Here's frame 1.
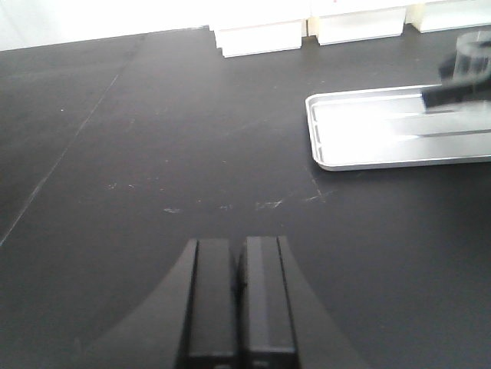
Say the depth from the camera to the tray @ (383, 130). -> Estimated at 38.4 centimetres.
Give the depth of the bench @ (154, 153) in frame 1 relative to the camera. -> It's roughly 42.3 centimetres from the lens.
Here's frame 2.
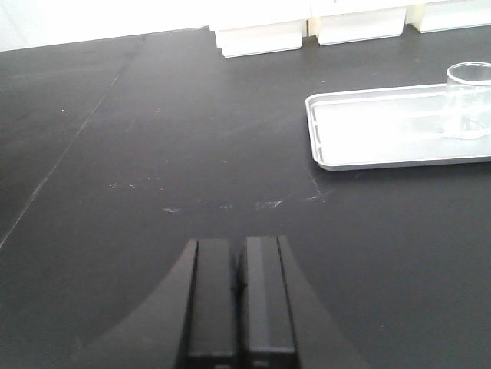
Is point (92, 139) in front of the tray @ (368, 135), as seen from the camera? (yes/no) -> no
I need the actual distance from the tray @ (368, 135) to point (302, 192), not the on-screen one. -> approx 10.3 centimetres
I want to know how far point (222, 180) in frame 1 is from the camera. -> Approximately 36.7 centimetres.
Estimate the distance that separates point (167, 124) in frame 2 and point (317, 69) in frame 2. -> I get 23.1 centimetres.
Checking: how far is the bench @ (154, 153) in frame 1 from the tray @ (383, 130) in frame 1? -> Straight line: 24.4 centimetres.
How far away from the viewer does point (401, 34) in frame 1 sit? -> I'd estimate 59.6 centimetres.
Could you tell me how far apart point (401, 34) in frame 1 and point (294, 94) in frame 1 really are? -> I'd say 24.1 centimetres.
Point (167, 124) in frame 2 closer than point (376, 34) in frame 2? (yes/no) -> yes
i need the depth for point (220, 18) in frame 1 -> I'd say 55.8 centimetres.
